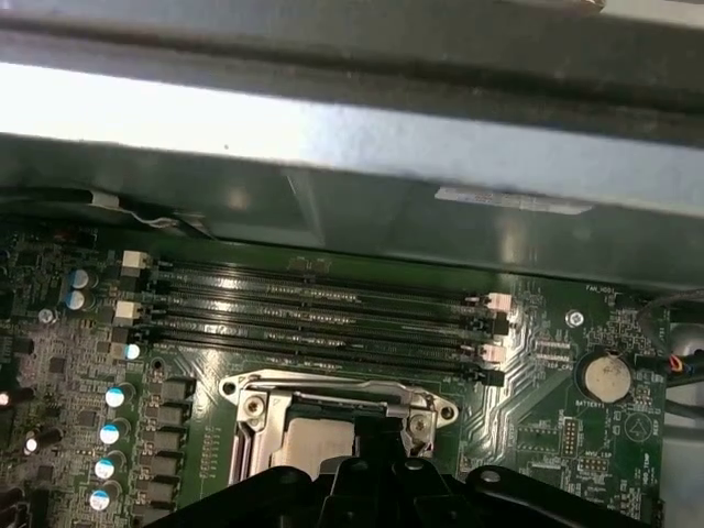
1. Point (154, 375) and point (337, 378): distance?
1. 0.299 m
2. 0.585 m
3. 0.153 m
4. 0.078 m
4
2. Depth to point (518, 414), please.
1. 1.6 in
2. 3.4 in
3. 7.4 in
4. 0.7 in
3
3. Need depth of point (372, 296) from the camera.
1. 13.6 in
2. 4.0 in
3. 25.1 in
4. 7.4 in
4
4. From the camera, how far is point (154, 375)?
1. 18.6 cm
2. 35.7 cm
1
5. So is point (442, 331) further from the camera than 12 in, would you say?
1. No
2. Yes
1
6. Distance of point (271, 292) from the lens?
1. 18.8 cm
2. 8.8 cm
1
